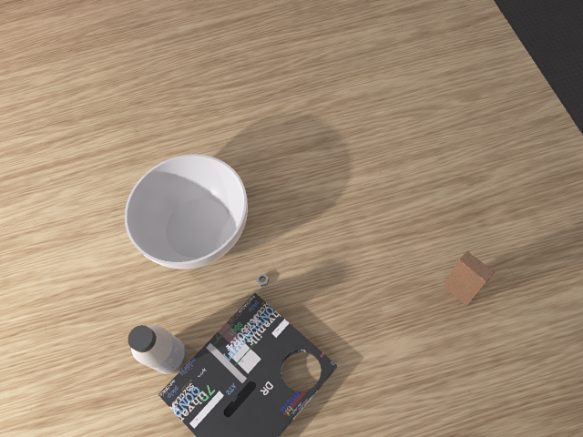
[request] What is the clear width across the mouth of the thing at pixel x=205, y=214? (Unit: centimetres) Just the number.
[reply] 17.1
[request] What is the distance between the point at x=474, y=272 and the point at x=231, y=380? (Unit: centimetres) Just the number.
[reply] 33.9
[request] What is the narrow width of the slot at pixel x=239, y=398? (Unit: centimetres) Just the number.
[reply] 1.2
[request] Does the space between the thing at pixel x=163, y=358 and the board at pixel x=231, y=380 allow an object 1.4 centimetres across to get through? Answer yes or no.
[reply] No
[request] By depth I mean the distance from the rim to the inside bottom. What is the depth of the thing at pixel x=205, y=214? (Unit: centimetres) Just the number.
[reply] 7.0
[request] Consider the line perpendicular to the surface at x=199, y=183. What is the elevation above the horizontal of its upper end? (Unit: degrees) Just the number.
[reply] 37
